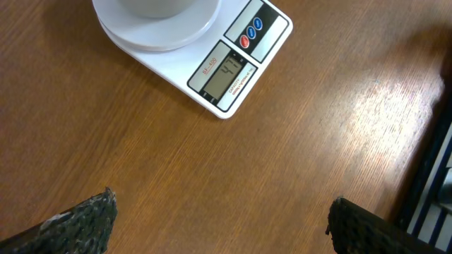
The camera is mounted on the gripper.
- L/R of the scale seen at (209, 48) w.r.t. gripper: left
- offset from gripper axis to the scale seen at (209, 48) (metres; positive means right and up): [-0.019, 0.038]
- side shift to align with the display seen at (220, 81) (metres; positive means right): -0.006
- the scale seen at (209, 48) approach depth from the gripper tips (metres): 0.206
